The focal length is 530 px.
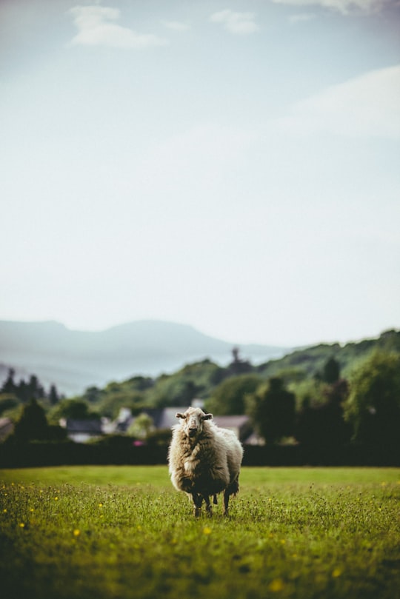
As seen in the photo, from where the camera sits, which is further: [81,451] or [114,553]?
[81,451]

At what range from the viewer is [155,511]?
37.3 ft

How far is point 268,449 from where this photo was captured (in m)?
49.1

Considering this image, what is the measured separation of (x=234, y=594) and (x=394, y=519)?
24.6ft

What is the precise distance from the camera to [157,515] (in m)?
10.6

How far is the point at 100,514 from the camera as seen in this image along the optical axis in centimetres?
1052

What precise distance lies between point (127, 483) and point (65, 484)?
22.0ft

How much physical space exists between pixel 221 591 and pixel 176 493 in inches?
457

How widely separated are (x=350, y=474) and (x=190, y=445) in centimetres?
2777

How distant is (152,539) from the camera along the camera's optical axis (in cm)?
787

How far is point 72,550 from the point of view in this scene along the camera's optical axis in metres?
7.31

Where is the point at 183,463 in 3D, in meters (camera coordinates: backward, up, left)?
(-11.91, -3.68, 0.37)

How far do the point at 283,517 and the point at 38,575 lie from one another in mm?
6121

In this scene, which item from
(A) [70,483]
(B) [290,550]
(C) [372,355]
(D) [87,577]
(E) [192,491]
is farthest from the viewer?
(C) [372,355]

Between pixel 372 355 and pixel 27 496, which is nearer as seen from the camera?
pixel 27 496

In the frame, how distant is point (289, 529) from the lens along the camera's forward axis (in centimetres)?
940

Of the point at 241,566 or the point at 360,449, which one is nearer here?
the point at 241,566

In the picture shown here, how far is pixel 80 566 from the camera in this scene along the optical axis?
6578mm

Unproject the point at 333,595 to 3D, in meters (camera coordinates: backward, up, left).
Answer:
(-6.02, -3.37, -1.52)

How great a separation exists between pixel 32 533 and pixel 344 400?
67778 millimetres

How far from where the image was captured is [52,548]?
7.44 metres

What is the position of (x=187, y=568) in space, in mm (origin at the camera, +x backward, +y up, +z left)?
(-6453, -3277, 149)

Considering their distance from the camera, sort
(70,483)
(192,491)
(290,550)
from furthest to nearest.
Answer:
(70,483) > (192,491) > (290,550)
